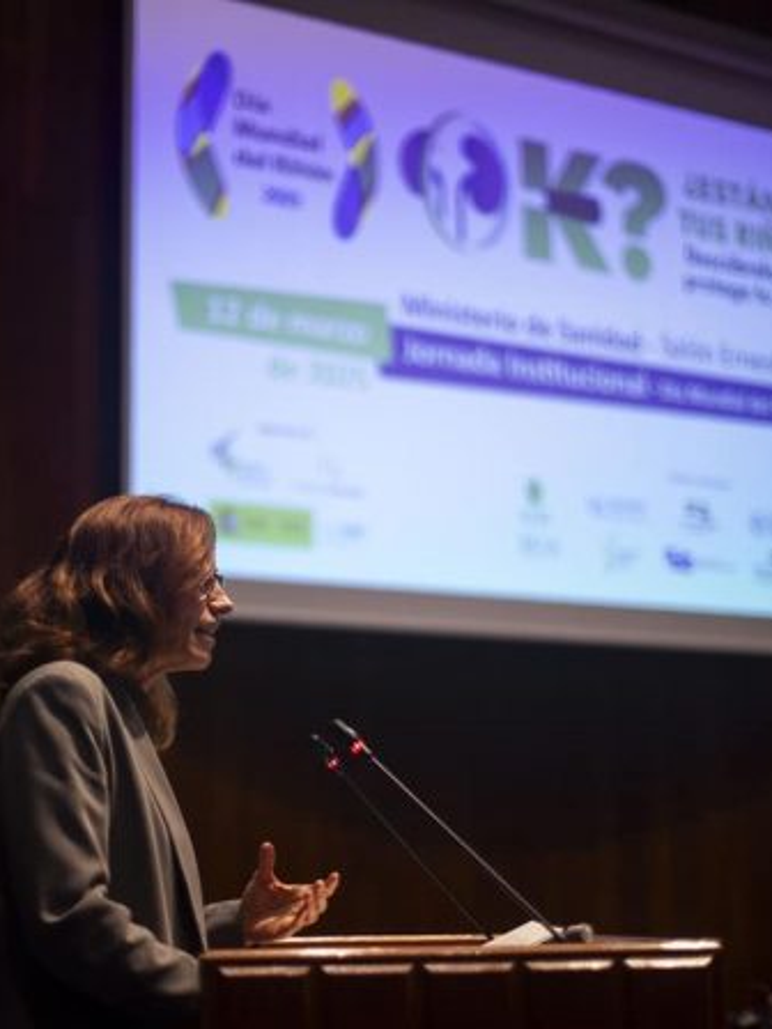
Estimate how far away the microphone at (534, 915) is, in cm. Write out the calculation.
Edges: (332, 723), (562, 938)
Real size across the line of sight: about 35.6 cm
Apparent size = sqrt((562 - 332)^2 + (938 - 723)^2) = 315 px
Focal length: about 2100 px
Depth = focal length * real size / apparent size = 2100 * 35.6 / 315 = 237.3 cm
